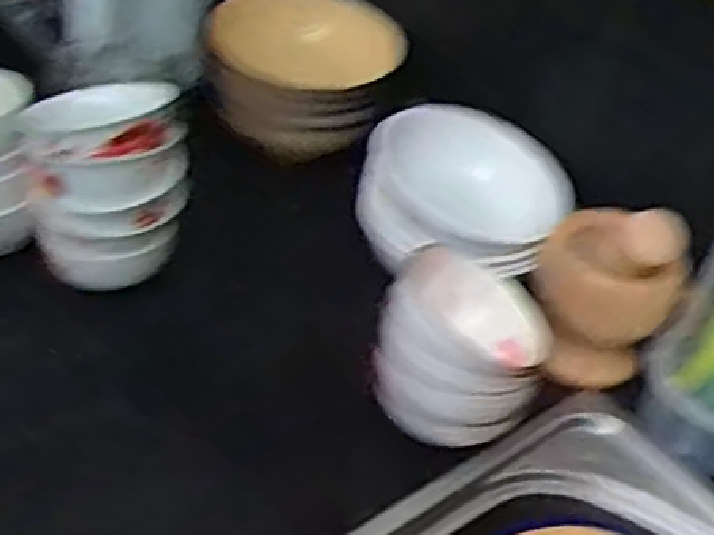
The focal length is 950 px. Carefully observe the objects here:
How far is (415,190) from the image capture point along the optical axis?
788 millimetres

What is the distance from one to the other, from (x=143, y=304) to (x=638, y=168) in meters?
0.479

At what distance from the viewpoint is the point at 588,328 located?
732 mm

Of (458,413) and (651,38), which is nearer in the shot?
(458,413)

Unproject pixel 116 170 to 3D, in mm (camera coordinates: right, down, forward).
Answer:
(-173, -70, 672)

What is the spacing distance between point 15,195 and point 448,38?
37.7 centimetres

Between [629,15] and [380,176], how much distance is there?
0.251 meters

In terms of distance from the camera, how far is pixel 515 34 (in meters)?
0.811

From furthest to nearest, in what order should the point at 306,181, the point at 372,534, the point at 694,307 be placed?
the point at 306,181
the point at 694,307
the point at 372,534

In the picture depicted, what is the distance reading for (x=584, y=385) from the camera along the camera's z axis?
73.1cm

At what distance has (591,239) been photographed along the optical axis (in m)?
0.715

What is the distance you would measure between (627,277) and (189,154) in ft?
1.103

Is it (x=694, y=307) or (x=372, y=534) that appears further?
(x=694, y=307)

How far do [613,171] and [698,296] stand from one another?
10.07 inches

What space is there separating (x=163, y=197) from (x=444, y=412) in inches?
10.32

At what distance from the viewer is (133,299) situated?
2.445ft

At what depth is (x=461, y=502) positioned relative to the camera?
656 millimetres

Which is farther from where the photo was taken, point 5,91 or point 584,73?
point 584,73

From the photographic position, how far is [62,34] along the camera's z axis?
3.722 feet

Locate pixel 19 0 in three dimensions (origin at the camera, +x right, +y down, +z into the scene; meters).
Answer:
(-0.389, -0.308, 1.077)

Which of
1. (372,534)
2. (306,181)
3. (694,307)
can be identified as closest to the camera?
(372,534)

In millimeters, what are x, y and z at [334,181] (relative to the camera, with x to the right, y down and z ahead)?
(-19, -74, 811)

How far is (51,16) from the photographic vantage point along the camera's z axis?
1099 mm
